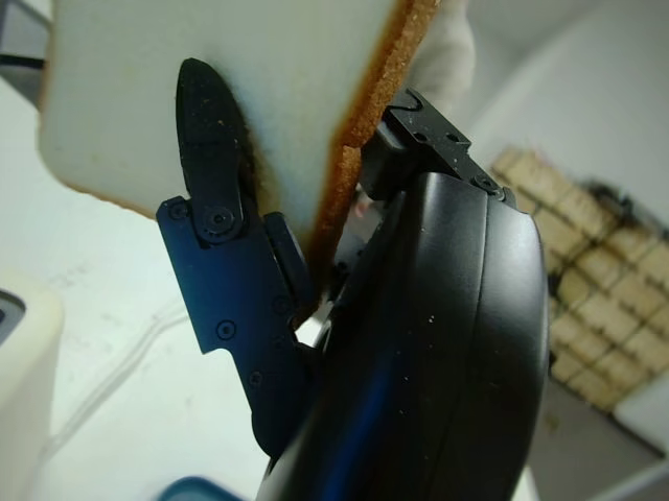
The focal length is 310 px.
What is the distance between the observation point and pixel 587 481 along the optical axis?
6.025 ft

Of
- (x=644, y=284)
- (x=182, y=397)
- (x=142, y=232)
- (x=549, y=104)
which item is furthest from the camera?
(x=549, y=104)

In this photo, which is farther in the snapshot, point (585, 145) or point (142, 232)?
point (585, 145)

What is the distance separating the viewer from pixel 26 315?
0.171 meters

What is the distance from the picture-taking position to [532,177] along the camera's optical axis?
99.58 inches

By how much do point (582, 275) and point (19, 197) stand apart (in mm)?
3249

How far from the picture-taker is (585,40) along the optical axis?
262.5 centimetres

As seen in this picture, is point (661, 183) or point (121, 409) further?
point (661, 183)

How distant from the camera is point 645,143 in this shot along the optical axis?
8.455ft

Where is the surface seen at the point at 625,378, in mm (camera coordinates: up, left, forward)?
(-1089, -2469, 2487)

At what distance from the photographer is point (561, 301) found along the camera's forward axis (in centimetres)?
257.4

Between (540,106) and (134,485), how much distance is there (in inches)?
147.37

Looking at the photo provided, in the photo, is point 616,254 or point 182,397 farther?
point 616,254

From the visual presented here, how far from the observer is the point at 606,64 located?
260.6 centimetres

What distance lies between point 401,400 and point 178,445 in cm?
34.3

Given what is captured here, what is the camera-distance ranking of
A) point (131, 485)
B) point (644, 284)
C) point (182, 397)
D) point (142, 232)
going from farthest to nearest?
1. point (644, 284)
2. point (142, 232)
3. point (182, 397)
4. point (131, 485)

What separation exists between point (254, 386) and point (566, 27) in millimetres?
3948

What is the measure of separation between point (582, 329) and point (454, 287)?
10.920ft

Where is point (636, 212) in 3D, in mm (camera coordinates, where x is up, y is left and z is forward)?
(246, -2362, 2314)

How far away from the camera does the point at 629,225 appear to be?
2.317m

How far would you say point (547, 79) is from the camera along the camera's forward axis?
2.855 metres

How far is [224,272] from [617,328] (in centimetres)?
341.5

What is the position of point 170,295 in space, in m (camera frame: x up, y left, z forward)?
(-0.072, 0.215, 0.444)
